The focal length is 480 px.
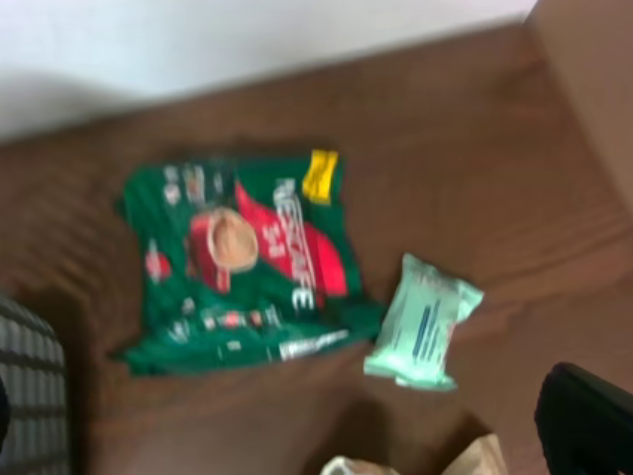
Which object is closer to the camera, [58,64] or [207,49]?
[58,64]

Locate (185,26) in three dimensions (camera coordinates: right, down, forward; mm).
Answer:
(-130, -210, 466)

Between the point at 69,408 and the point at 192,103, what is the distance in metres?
0.358

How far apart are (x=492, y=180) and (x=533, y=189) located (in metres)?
0.045

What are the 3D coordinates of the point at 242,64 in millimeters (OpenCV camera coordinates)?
(-87, -199, 548)

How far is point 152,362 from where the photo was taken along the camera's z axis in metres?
0.406

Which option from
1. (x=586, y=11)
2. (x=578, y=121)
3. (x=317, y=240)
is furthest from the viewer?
(x=578, y=121)

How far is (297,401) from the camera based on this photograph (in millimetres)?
465

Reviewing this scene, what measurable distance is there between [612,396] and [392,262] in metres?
0.435

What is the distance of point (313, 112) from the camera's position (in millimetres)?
568

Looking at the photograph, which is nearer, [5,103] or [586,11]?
[5,103]

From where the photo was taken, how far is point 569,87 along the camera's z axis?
585 millimetres

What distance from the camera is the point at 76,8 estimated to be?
40.6 centimetres

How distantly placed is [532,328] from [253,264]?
0.945ft

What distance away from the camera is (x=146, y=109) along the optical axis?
0.559 meters

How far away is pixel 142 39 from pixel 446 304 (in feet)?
1.284

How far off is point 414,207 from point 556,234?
0.494 ft

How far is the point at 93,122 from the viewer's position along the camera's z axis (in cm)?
55.0

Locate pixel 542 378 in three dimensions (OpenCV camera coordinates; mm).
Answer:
(217, 136, 485)

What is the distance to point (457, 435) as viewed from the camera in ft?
1.523

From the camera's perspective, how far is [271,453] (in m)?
0.449

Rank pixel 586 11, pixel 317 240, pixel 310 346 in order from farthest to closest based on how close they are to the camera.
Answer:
pixel 586 11 → pixel 317 240 → pixel 310 346
